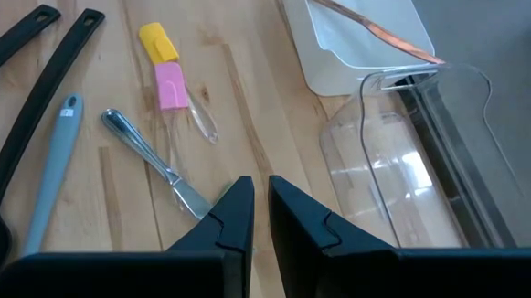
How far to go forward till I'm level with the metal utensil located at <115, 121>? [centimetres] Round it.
Approx. 21cm.

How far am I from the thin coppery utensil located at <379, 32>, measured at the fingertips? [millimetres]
Approx. 353mm.

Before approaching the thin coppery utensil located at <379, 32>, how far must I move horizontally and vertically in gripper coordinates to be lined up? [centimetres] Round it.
17cm to the right / 5cm up.

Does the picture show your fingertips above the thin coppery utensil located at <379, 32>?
No.

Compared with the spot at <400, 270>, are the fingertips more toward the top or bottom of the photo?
Top.

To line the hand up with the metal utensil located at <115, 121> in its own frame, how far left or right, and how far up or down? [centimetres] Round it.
14cm to the left / 4cm down.

